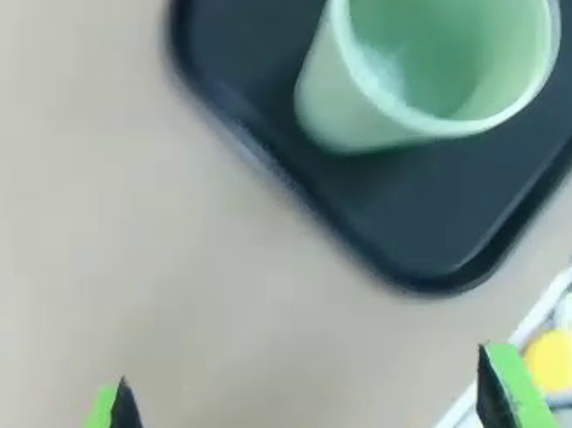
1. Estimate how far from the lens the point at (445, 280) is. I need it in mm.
About 382 millimeters
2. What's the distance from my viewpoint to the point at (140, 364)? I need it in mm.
About 361 millimeters
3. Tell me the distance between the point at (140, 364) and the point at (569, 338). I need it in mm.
About 394 millimeters
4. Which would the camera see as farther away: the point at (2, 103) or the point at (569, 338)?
The point at (569, 338)
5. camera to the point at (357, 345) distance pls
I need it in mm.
About 380 millimeters
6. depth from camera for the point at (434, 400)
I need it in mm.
About 388 millimeters
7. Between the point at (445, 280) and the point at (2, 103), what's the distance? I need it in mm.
About 287 millimeters
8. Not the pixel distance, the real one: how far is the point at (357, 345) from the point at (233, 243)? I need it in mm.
About 98 millimeters
